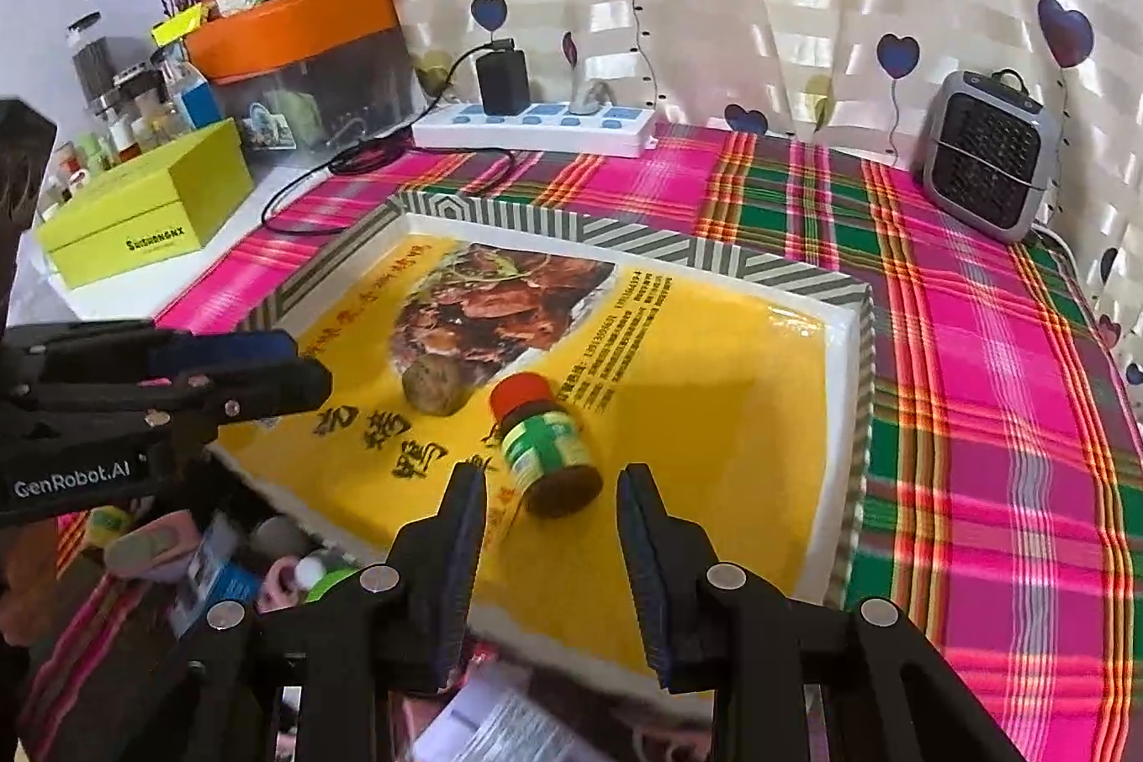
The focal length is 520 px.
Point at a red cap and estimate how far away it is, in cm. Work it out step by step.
Pixel: (524, 387)
Edge pixels: (489, 404), (547, 382)
Apparent span = √((547 − 489)² + (404 − 382)²) = 62 px
Physical span ≈ 2.6 cm
Distance = focal length × physical span ÷ apparent span = 520 × 2.6 ÷ 62 = 21.8 cm
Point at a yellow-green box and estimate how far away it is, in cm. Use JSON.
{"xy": [160, 204], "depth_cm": 39.8}
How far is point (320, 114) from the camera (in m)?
0.517
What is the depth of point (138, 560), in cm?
15.7
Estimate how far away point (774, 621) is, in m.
0.065
